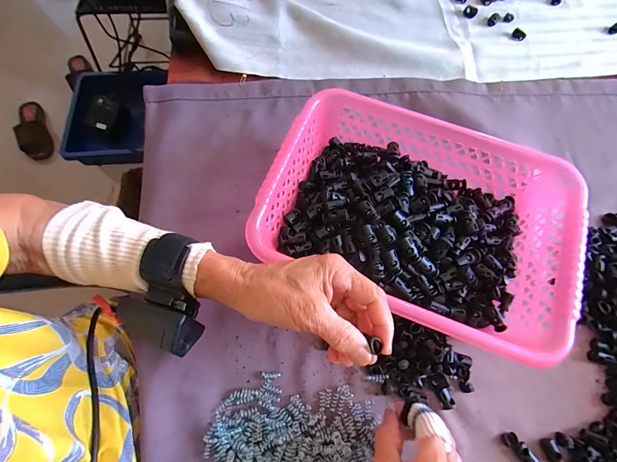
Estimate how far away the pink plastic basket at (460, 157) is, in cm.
35.4
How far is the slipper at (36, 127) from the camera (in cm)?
101.5
